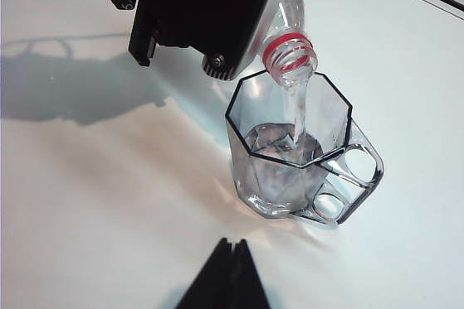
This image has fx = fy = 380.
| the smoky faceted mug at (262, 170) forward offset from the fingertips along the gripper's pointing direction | 0.115 meters |
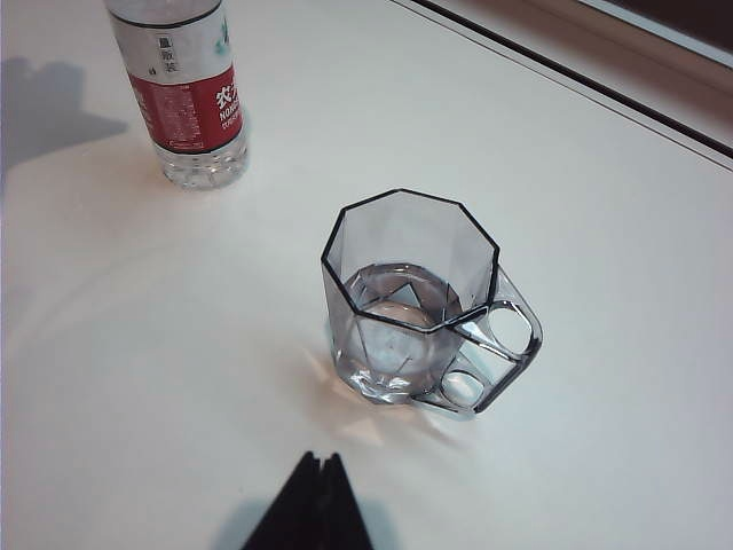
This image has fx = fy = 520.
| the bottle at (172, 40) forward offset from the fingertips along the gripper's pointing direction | 0.242 meters |
